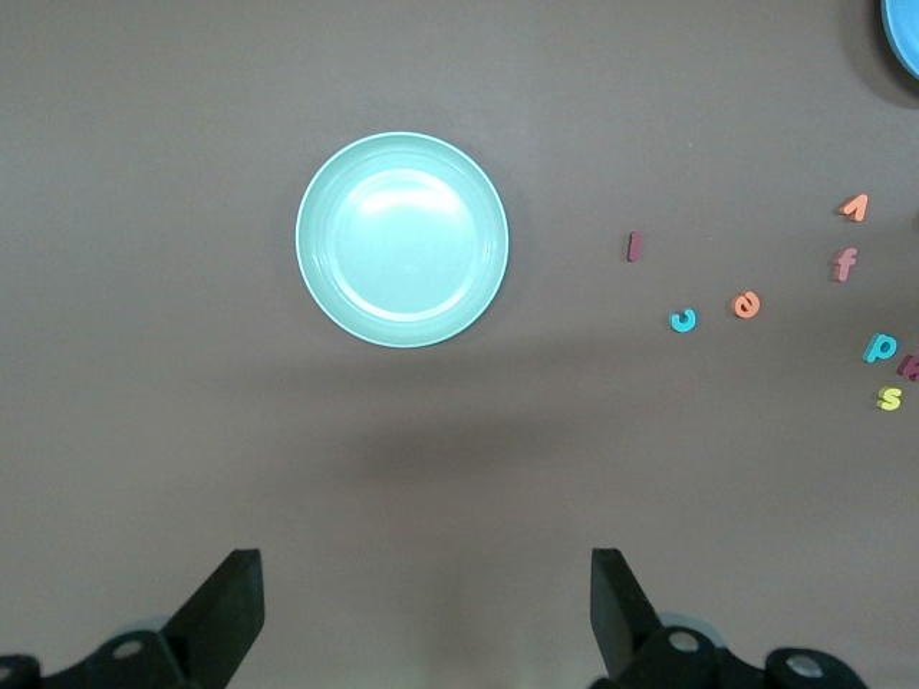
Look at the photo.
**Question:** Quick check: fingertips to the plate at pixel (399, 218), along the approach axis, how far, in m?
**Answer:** 0.382 meters

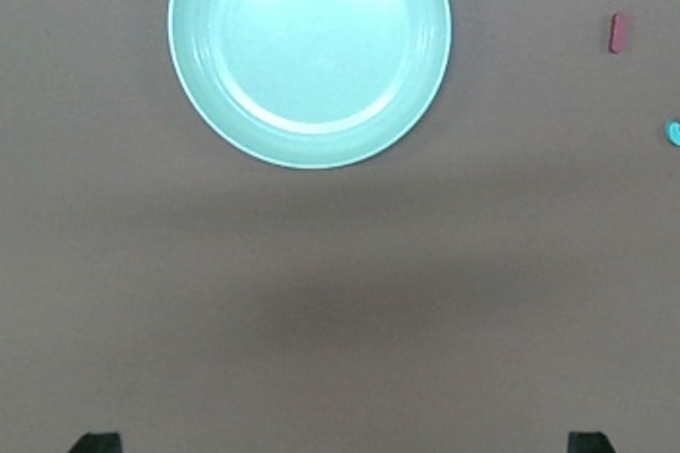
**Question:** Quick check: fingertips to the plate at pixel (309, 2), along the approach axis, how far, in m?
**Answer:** 0.391 meters

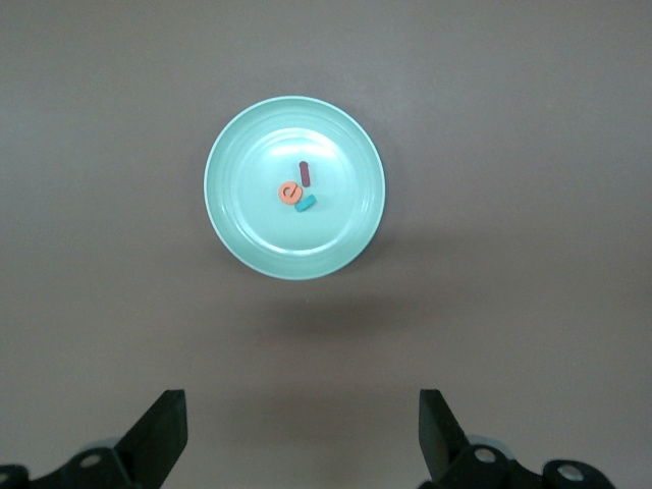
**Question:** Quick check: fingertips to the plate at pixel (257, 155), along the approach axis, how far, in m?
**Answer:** 0.290 meters

